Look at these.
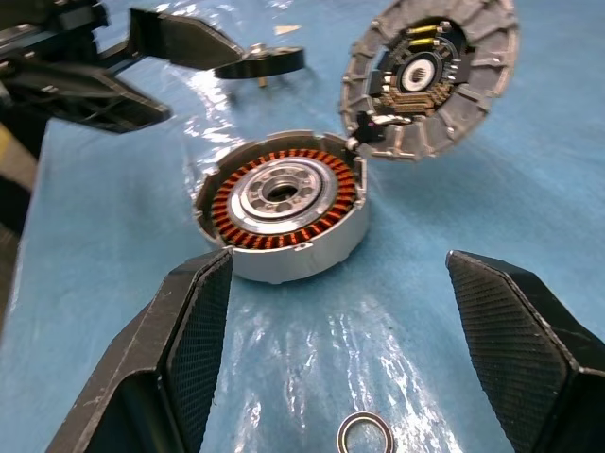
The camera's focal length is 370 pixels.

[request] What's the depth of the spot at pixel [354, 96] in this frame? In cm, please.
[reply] about 21.2 cm
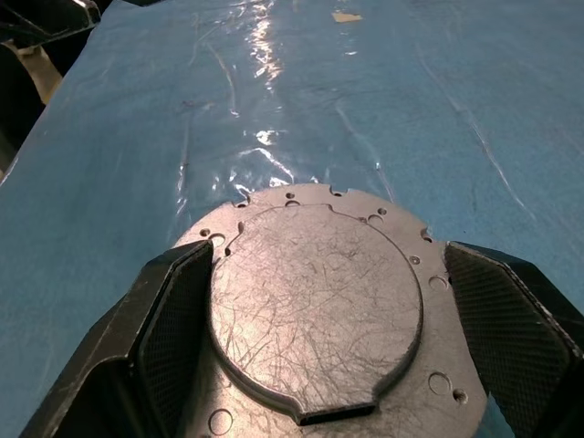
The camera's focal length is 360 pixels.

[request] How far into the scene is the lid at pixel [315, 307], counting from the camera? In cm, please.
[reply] about 8.6 cm
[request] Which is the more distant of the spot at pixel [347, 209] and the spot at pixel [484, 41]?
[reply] the spot at pixel [484, 41]
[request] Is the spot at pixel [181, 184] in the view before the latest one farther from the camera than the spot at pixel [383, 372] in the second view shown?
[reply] yes
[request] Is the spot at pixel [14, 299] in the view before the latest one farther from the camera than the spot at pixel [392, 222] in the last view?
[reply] yes
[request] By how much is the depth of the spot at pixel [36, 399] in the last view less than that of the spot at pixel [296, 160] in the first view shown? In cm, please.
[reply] 8.0 cm
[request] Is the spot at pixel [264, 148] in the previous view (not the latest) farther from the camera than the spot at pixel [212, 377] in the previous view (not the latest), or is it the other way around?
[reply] the spot at pixel [264, 148] in the previous view (not the latest)
